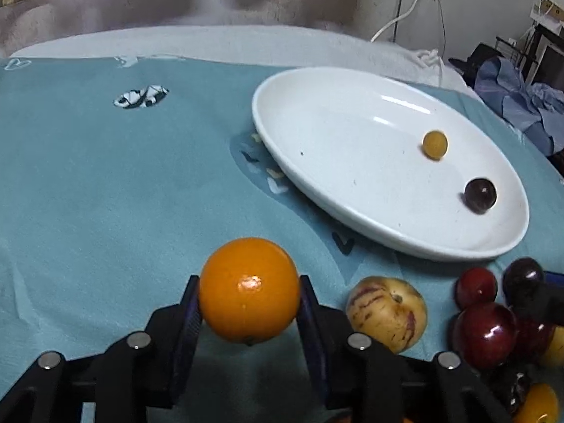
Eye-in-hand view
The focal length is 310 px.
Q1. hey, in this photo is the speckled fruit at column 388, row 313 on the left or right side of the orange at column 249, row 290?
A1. Right

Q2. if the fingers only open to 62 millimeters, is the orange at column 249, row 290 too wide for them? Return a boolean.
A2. False

